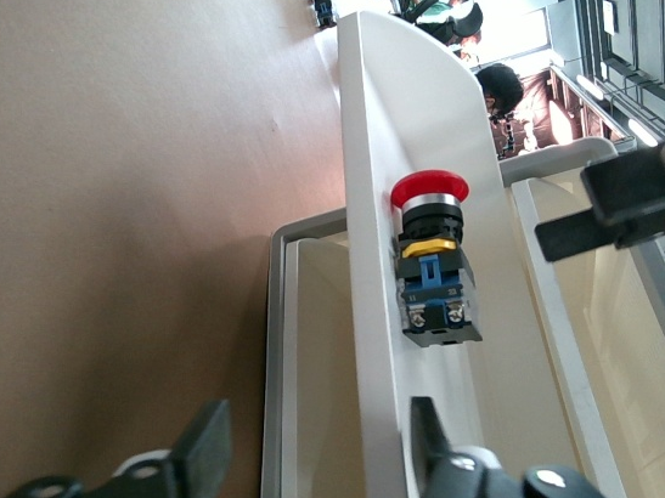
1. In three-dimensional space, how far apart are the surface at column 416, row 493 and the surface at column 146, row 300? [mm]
Close to 191 mm.
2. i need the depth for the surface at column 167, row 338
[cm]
Around 27.8 cm.
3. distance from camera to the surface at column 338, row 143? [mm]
About 713 mm from the camera.
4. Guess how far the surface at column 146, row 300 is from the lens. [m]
About 0.270 m.
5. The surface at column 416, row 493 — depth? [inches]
Its depth is about 5.4 in.
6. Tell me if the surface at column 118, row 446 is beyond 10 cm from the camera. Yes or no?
Yes
